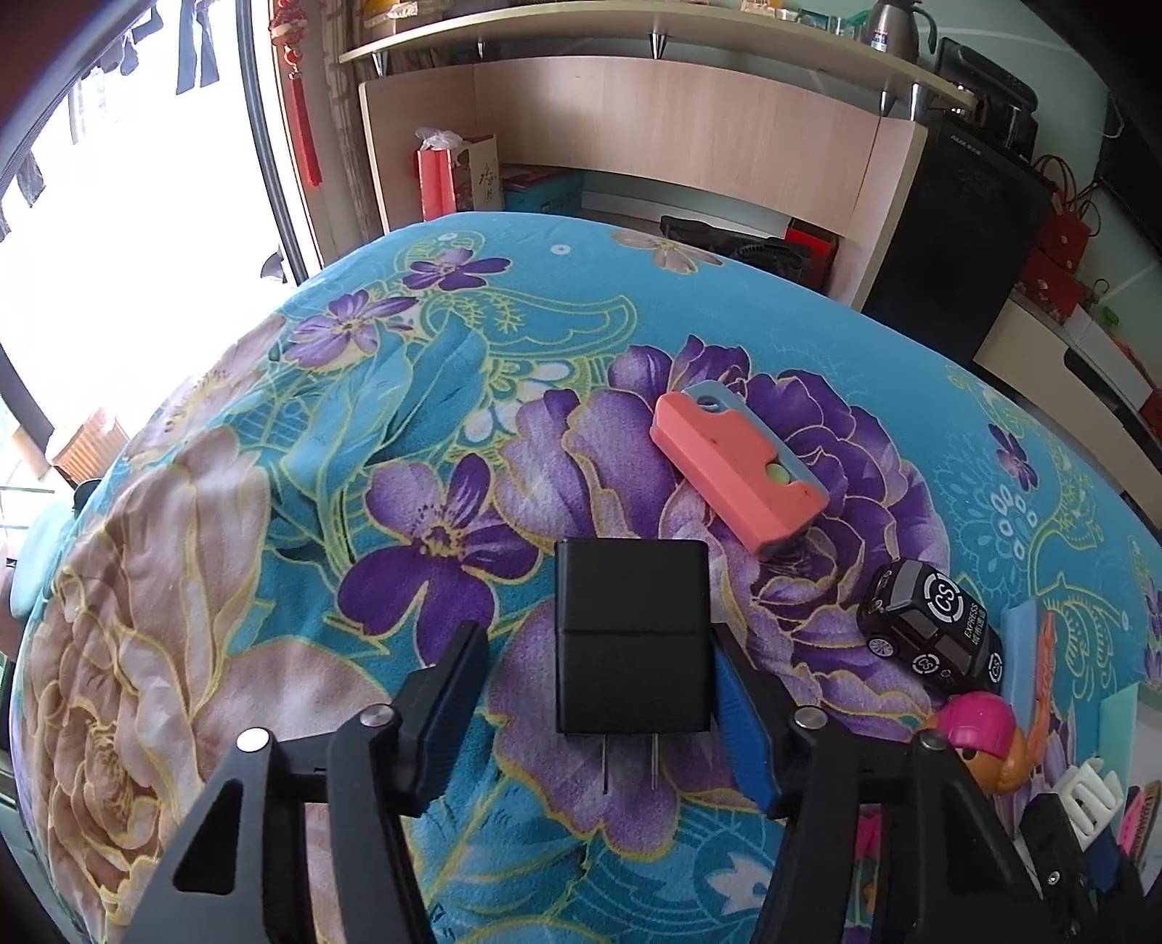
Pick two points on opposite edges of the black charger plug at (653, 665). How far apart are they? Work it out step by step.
Physical size: about 3.7 cm
Edge pixels: (556, 665), (712, 665)
Size in pixels = 712 - 556 = 156 px
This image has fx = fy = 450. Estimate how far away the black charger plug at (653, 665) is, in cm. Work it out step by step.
Depth = focal length * physical size / size in pixels = 450 * 3.7 / 156 = 10.7 cm
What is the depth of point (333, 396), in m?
0.173
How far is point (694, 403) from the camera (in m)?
0.159
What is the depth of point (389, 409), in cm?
17.0
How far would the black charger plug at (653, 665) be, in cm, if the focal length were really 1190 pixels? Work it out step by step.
Depth = focal length * physical size / size in pixels = 1190 * 3.7 / 156 = 28.2 cm
